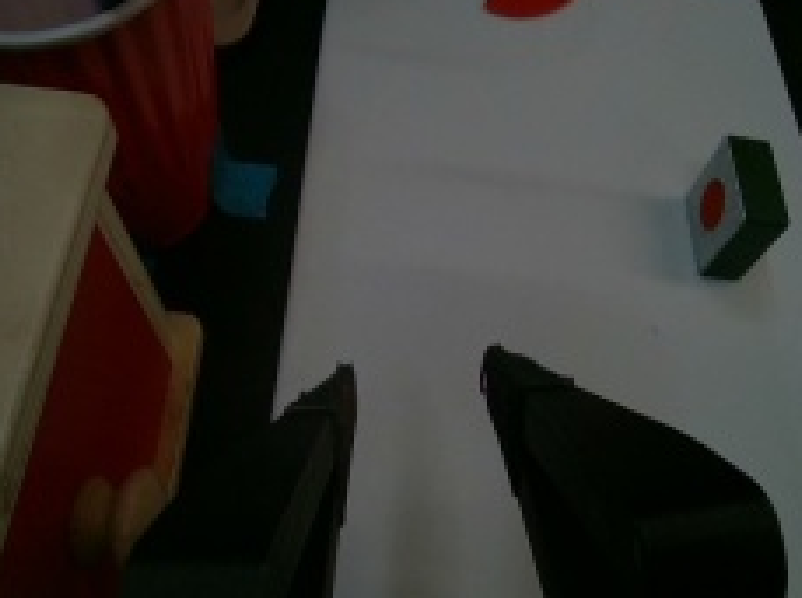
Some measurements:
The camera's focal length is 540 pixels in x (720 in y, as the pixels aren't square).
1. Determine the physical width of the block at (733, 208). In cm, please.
4.0 centimetres
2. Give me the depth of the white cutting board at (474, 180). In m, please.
0.257 metres
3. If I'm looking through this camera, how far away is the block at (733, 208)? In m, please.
0.226 metres
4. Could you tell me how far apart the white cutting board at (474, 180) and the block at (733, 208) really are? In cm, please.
11.1 centimetres
